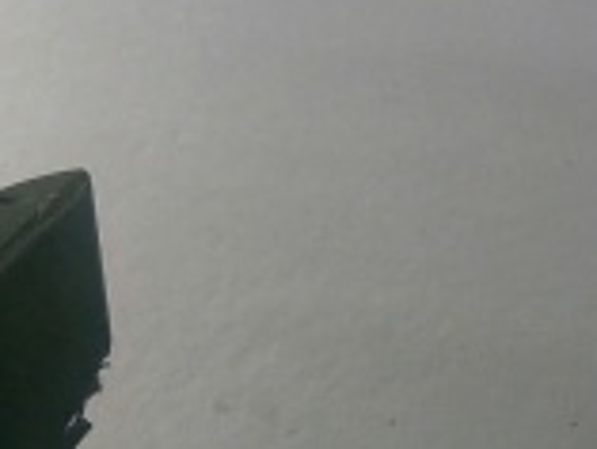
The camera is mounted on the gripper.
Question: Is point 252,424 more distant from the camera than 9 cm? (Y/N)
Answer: Y

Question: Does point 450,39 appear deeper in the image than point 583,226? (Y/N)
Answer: Y

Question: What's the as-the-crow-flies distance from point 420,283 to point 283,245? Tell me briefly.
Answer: The distance of point 420,283 from point 283,245 is about 2.5 cm.

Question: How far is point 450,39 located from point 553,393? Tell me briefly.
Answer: distance from point 450,39 to point 553,393 is roughly 7.6 cm

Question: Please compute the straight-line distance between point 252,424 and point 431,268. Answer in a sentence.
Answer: The real-world distance between point 252,424 and point 431,268 is approximately 3.9 cm.

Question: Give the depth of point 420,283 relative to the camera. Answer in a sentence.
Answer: The distance between the camera and point 420,283 comes out to 13.9 cm.

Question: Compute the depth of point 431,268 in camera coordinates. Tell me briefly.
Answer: From the lens, point 431,268 is about 14.0 cm away.

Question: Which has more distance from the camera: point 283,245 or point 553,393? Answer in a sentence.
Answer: In terms of distance to the camera, between point 553,393 and point 283,245 the larger belongs to point 283,245.

